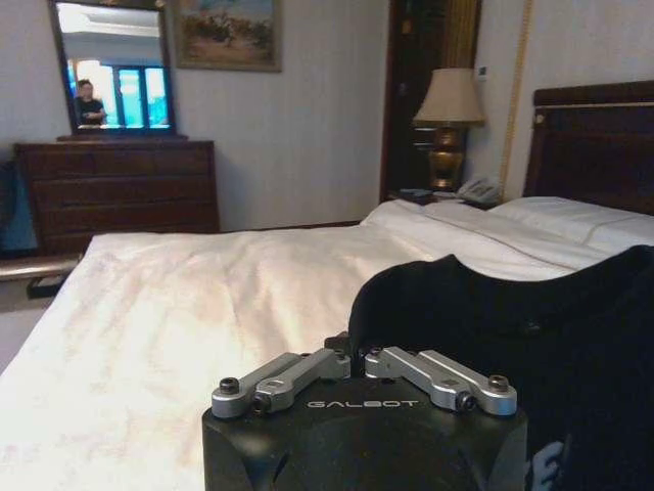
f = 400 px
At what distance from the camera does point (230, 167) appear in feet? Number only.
10.8

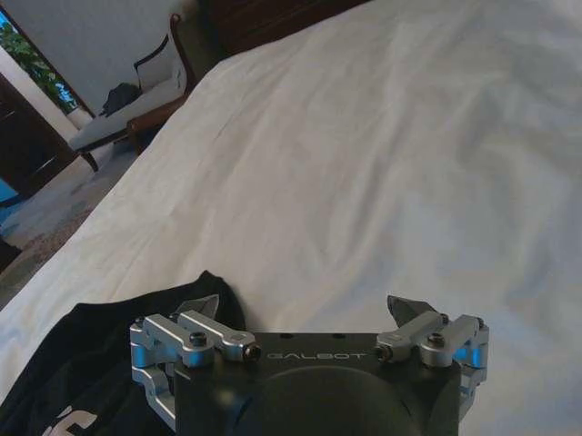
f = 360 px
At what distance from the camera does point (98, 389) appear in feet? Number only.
1.2

